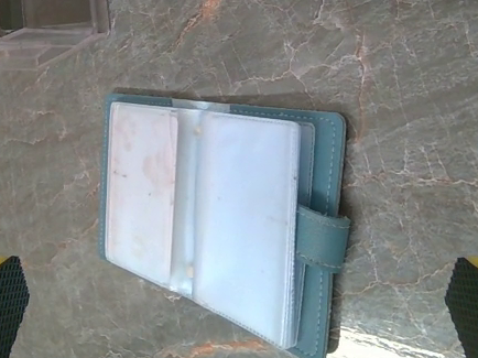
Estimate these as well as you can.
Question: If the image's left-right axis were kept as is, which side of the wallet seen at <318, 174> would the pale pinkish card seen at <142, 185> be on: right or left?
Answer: left

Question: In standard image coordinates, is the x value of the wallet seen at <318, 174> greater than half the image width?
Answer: yes

